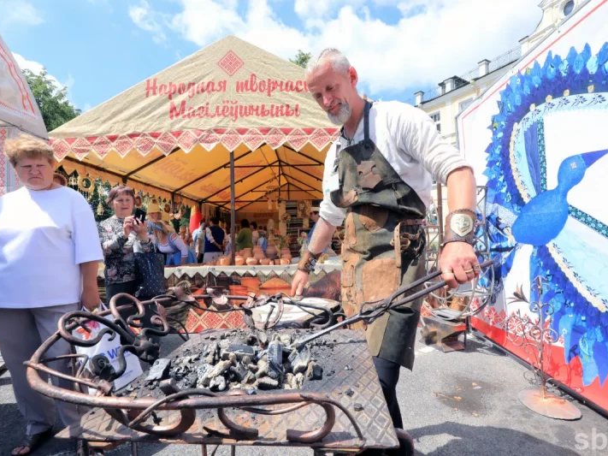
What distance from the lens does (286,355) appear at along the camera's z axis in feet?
4.75

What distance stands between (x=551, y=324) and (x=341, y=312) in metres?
2.28

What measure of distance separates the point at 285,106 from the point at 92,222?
3222 mm

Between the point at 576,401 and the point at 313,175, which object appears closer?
the point at 576,401

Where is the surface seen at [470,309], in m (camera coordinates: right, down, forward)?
(2.14, 1.04, 4.45)

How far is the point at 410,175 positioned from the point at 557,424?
226 cm

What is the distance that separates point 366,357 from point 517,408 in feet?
6.97

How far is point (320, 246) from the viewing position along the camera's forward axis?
7.24ft

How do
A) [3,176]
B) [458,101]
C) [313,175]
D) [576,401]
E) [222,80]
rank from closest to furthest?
[576,401]
[3,176]
[222,80]
[313,175]
[458,101]

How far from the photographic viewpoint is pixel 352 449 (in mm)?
885

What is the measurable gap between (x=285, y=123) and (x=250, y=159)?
9.84 ft

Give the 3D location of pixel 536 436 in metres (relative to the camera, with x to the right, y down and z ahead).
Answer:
(1.59, 1.43, 2.37)

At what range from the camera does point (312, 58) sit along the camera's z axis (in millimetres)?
1735

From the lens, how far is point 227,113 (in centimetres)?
475

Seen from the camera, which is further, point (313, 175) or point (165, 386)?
point (313, 175)

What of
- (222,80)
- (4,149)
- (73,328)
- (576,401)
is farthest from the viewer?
(222,80)

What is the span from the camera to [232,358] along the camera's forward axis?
135cm

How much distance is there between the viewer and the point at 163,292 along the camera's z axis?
137 inches

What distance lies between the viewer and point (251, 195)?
1056cm

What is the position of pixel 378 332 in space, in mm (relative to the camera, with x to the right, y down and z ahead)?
(346, 485, 1615)

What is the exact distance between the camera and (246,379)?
1260 mm

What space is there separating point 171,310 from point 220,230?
11.8ft

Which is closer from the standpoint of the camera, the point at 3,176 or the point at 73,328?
the point at 73,328
